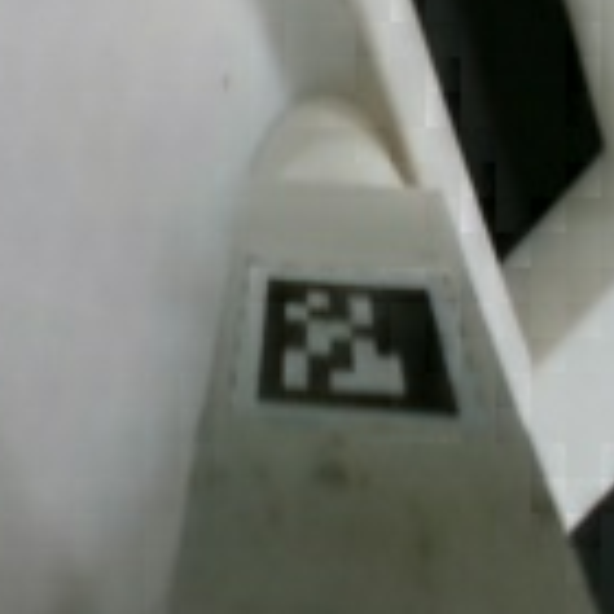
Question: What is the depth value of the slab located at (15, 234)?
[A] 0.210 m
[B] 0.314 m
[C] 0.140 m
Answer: C

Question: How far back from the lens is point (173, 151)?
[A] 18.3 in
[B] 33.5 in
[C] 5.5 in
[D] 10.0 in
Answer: C

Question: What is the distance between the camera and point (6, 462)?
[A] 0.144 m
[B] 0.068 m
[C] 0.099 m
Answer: A

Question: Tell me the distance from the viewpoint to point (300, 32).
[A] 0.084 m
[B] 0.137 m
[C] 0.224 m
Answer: B

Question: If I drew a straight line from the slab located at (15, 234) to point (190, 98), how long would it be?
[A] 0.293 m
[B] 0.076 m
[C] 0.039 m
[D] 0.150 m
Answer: C

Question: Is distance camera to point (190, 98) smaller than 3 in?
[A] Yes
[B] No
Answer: B

